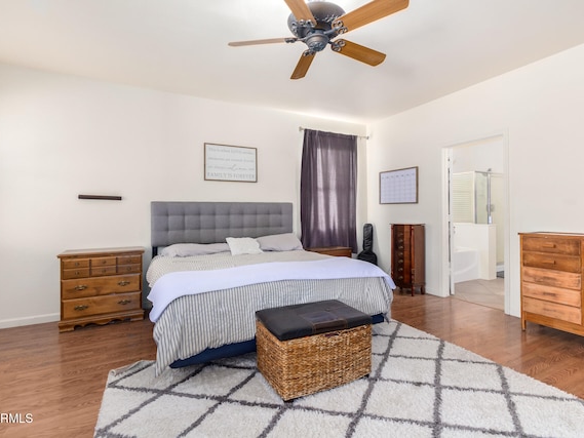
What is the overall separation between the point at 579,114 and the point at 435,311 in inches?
98.6

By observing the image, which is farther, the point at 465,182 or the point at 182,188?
the point at 465,182

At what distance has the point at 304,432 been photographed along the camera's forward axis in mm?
1686

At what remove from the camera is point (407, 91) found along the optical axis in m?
4.17

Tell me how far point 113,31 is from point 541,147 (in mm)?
4333

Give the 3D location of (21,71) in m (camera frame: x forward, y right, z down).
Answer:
(3.41, -2.96, -1.61)

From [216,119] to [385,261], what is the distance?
141 inches

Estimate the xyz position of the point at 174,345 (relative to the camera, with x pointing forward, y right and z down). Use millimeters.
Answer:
(2131, -796, 859)

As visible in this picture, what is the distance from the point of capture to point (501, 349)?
9.02ft

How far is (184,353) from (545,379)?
254 centimetres

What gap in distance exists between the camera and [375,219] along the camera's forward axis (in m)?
5.67

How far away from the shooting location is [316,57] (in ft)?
10.5

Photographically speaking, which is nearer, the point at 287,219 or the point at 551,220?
the point at 551,220

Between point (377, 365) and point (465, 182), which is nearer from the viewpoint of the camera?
point (377, 365)

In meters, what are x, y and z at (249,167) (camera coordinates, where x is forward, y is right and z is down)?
(4.66, -0.63, -0.76)

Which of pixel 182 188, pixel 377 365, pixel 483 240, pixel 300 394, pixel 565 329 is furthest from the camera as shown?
pixel 483 240

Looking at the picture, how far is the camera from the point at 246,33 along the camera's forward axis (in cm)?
275

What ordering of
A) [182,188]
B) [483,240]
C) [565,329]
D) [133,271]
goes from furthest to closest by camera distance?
[483,240], [182,188], [133,271], [565,329]

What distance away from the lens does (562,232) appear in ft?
10.5

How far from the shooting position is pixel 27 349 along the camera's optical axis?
2.80 m

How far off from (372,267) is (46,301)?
3611mm

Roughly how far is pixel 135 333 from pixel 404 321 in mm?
2836

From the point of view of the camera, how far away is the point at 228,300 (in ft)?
7.72
